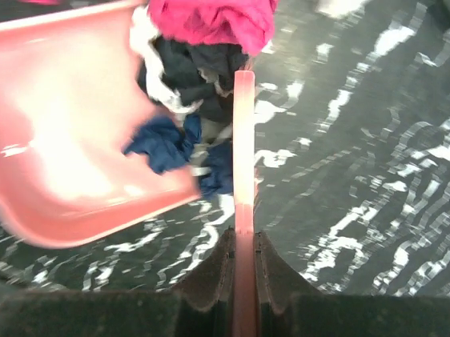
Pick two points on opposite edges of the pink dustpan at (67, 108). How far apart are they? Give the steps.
Actual size ≈ 14.7 cm
Endpoints: (39, 16), (106, 235)
Size in the image = √((106 - 39)² + (235 - 16)²) = 229 px
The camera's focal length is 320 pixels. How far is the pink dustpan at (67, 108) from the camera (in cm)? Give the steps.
Depth = focal length × actual size / size in the image = 320 × 14.7 / 229 = 20.5 cm
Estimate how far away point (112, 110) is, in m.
0.219
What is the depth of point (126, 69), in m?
0.207
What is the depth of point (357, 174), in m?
0.291
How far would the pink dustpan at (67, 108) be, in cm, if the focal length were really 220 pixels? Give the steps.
Depth = focal length × actual size / size in the image = 220 × 14.7 / 229 = 14.1 cm
